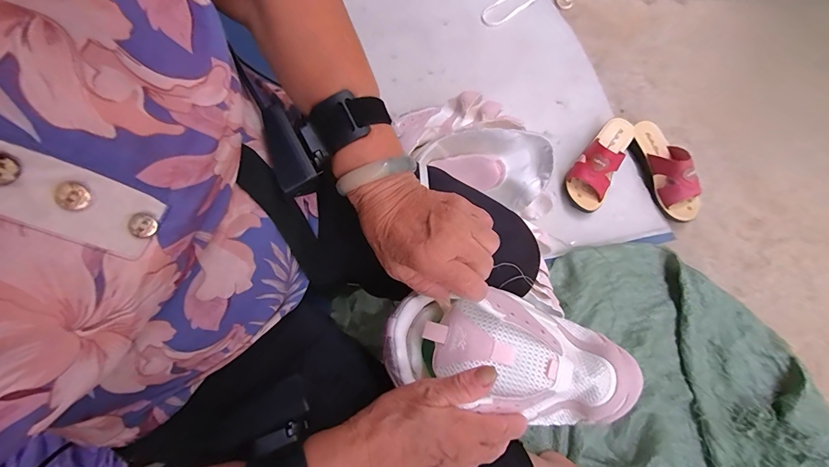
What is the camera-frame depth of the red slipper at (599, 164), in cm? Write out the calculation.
Edges: (619, 117), (576, 205)
Real size across the line of sight ≈ 20.1 cm
Apparent size = √((619 − 576)² + (205 − 117)²) = 98 px
Focal length ≈ 380 px
Depth = focal length × real size ÷ apparent size = 380 × 20.1 ÷ 98 = 77.9 cm
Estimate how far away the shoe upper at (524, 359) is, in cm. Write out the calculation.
Edges: (389, 318), (637, 400)
Real size across the line of sight ≈ 23.0 cm
Apparent size = √((637 − 389)² + (400 − 318)²) = 261 px
Depth = focal length × real size ÷ apparent size = 380 × 23.0 ÷ 261 = 33.5 cm
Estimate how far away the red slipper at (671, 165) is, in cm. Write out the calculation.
Edges: (649, 121), (685, 222)
Real size across the line of sight ≈ 22.2 cm
Apparent size = √((685 − 649)² + (222 − 121)²) = 107 px
Depth = focal length × real size ÷ apparent size = 380 × 22.2 ÷ 107 = 78.8 cm
